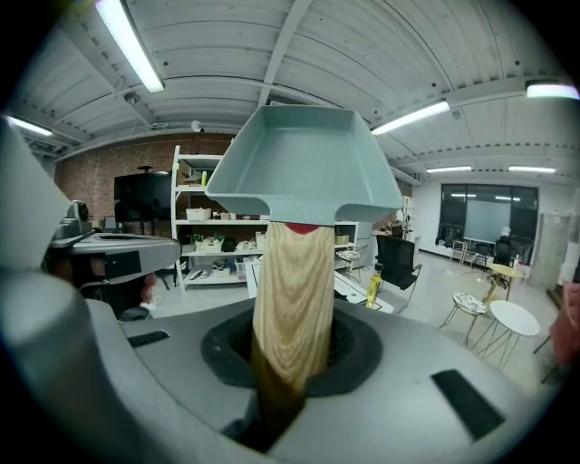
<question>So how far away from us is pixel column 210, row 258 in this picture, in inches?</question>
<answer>92.2 in</answer>
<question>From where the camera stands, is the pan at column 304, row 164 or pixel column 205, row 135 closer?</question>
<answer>the pan at column 304, row 164</answer>
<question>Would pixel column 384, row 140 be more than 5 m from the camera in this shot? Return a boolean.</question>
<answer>false</answer>
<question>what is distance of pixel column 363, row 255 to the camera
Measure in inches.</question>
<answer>112.1 in</answer>
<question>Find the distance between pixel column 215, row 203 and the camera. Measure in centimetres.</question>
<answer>225.3 cm</answer>
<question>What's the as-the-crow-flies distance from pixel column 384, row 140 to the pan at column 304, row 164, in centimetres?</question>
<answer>358.1 cm</answer>
